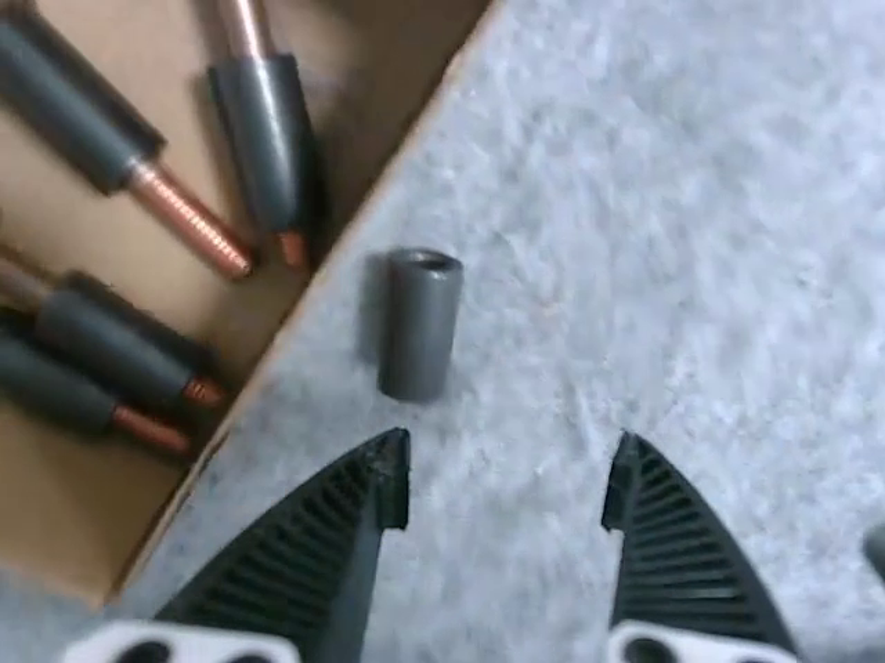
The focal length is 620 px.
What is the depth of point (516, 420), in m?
0.17
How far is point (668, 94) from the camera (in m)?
0.14
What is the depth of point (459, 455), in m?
0.18
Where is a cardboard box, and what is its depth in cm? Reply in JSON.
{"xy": [56, 513], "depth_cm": 14.2}
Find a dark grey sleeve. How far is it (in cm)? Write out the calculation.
Position in the image: (418, 322)
Endpoints: (416, 401), (426, 249)
Size in pixels = sqrt((426 - 416)^2 + (401 - 249)^2) = 152 px
True size ≈ 3.9 cm
Depth = focal length * true size / size in pixels = 620 * 3.9 / 152 = 15.9 cm
